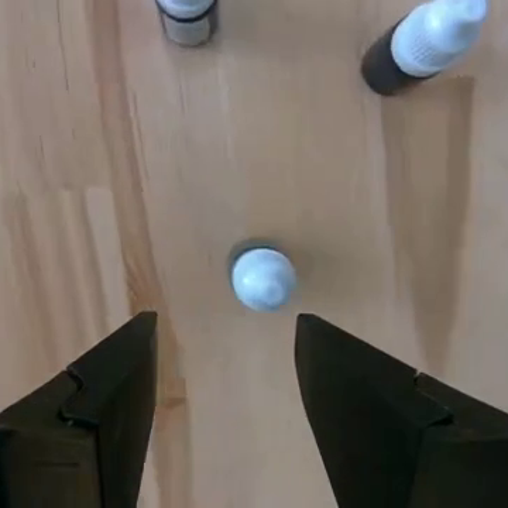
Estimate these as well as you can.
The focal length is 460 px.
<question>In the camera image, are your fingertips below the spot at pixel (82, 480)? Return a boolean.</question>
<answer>False</answer>
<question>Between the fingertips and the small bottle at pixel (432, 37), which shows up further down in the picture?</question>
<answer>The fingertips</answer>
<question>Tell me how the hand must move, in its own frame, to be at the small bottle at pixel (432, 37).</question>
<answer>4.9 centimetres right, 6.8 centimetres up, 2.7 centimetres forward</answer>
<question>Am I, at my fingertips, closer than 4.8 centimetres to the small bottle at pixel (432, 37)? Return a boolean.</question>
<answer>False</answer>
